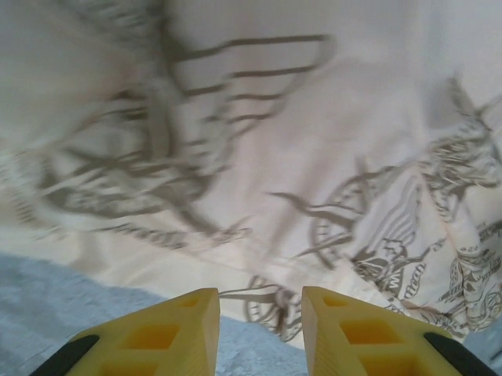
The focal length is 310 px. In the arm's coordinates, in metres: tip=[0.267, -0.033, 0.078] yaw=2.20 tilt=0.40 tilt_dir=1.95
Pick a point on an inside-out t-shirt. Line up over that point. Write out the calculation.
Inside-out t-shirt: pixel (314, 157)
Going straight down, the gripper lands at: (203, 192)
Error right in the picture ~ 0.059 m
Error up in the picture ~ 0.009 m
Picture right, in the arm's axes = (cos(yaw), sin(yaw)) = (cos(2.20), sin(2.20)) = (-0.589, 0.808)
Picture up, in the arm's axes = (-sin(yaw), cos(yaw)) = (-0.808, -0.589)
Move = error right * picture right + error up * picture up = 0.059 * (-0.589, 0.808) + 0.009 * (-0.808, -0.589) = (-0.042, 0.042) m
Goal = tip + move = (0.267, -0.033) + (-0.042, 0.042) = (0.225, 0.009) m
Length of the move = sqrt((-0.042)**2 + 0.042**2) = 0.059 m
Already lined up (within 0.02 m)? 0.059 >= 0.02, so no
